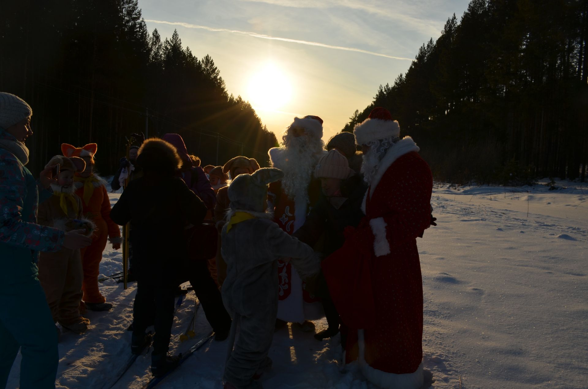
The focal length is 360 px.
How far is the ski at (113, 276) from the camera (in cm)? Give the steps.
Edges: (98, 277), (123, 277)
Real size ≈ 33.9 cm
Apparent size = 123 − 98 = 25 px
Distance from the camera = focal length × real size / apparent size = 360 × 33.9 / 25 = 488.2 cm
